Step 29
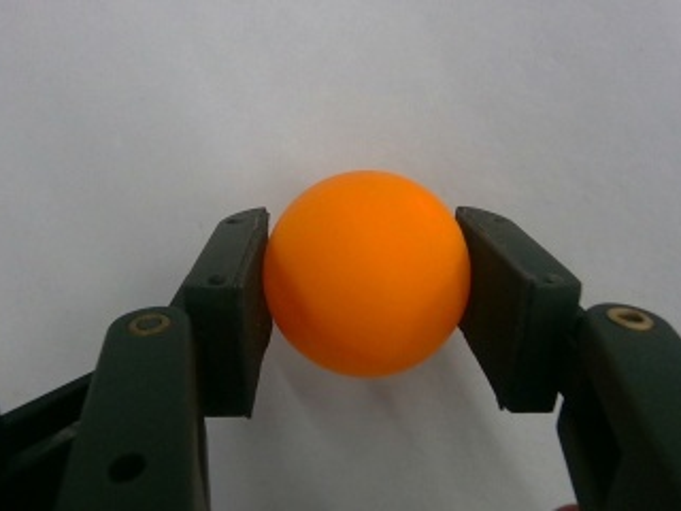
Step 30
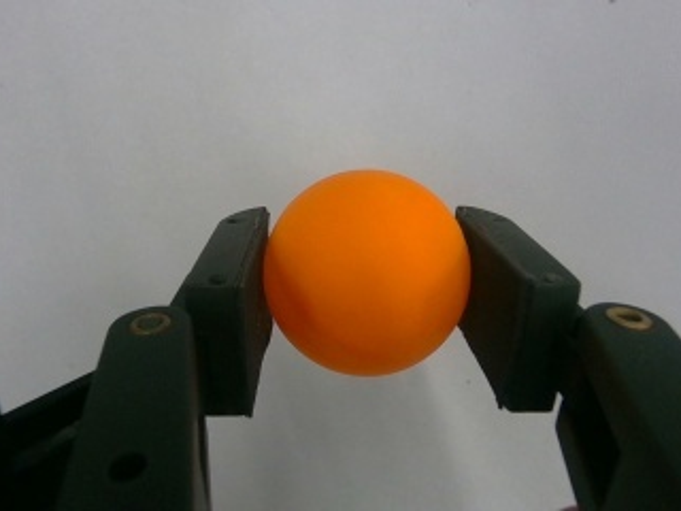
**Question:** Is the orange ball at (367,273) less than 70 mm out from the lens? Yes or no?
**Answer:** No.

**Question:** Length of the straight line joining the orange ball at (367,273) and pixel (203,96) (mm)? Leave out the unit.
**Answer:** 121

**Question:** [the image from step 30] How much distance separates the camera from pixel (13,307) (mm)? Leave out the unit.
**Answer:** 169

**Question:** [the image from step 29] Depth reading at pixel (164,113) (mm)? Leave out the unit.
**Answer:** 120

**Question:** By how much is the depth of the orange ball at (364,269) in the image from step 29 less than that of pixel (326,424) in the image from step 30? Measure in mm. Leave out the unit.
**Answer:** 77

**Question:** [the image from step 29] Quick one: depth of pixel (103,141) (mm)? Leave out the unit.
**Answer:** 119

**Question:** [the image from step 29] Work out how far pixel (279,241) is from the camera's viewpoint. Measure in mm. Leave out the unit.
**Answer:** 93

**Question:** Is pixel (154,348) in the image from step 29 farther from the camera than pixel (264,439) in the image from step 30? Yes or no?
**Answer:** No.

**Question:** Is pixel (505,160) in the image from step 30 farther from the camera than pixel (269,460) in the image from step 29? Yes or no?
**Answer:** Yes.

